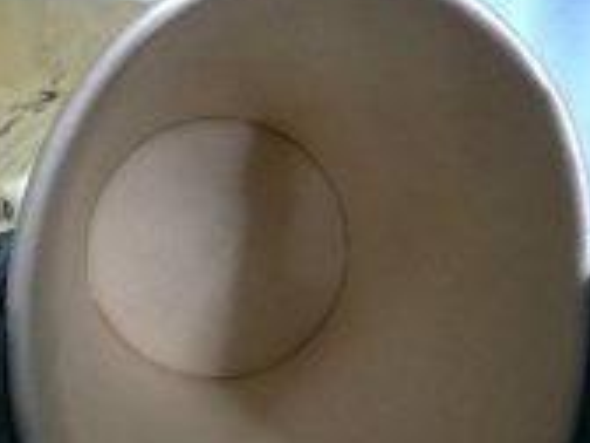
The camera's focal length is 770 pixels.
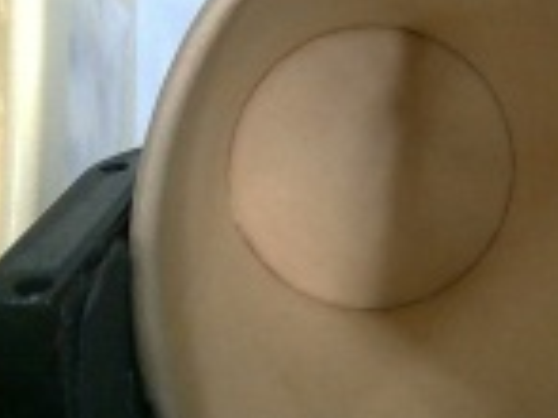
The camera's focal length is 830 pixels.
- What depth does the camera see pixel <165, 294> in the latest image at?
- From where the picture was taken, pixel <165, 294> in the latest image is about 7.8 cm away.
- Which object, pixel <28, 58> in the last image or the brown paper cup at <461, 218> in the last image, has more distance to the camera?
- Comparing how far pixel <28, 58> in the last image and the brown paper cup at <461, 218> in the last image are from the camera, the farther is pixel <28, 58> in the last image.
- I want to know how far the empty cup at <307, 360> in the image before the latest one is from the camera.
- The range from the camera to the empty cup at <307, 360> in the image before the latest one is 14.1 cm.
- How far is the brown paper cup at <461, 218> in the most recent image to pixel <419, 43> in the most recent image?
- The direct distance between the brown paper cup at <461, 218> in the most recent image and pixel <419, 43> in the most recent image works out to 3.3 cm.
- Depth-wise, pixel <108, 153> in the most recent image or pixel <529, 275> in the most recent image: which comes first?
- Of pixel <108, 153> in the most recent image and pixel <529, 275> in the most recent image, the lower depth value goes to pixel <529, 275> in the most recent image.
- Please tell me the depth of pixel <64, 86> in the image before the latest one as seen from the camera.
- Pixel <64, 86> in the image before the latest one sits 29.0 cm from the camera.
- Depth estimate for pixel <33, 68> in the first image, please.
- Measured from the camera, pixel <33, 68> in the first image is 26.8 cm away.
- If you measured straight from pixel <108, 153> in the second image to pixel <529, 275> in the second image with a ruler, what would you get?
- The 3D distance between pixel <108, 153> in the second image and pixel <529, 275> in the second image comes to 17.4 cm.
